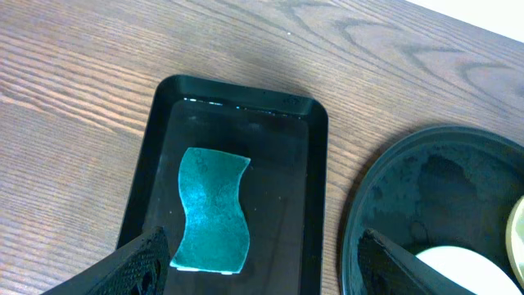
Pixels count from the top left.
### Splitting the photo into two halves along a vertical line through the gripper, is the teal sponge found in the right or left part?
Left

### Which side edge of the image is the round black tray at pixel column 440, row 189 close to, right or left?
Right

